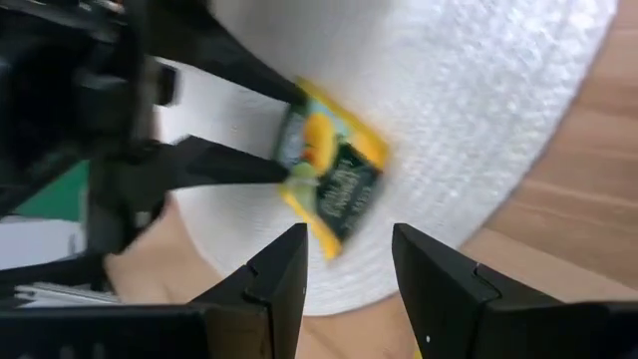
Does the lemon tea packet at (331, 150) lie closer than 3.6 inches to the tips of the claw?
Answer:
Yes
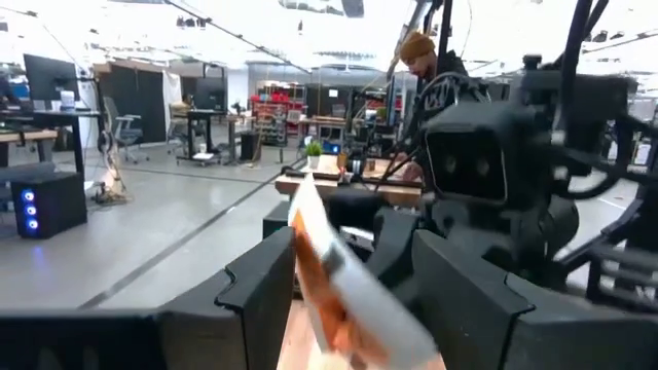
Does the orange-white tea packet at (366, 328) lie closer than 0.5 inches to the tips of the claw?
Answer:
No
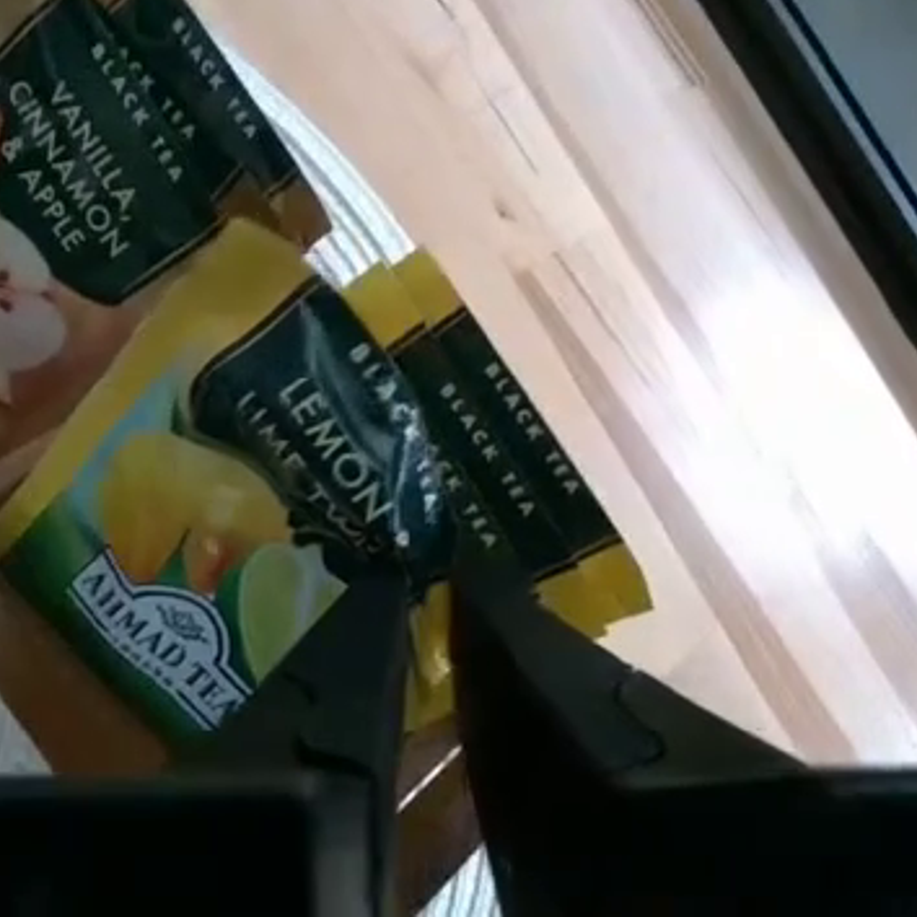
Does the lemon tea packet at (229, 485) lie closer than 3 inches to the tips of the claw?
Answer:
Yes
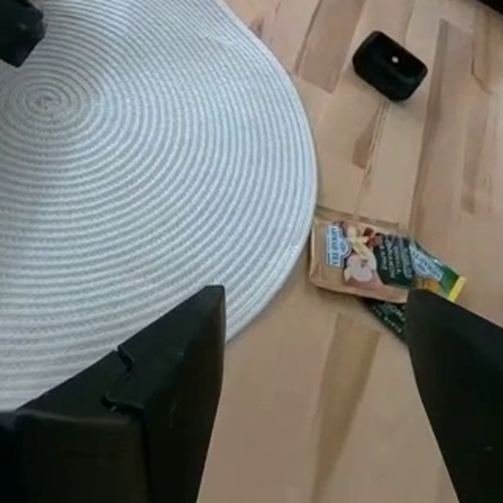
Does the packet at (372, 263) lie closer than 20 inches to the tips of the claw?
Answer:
Yes
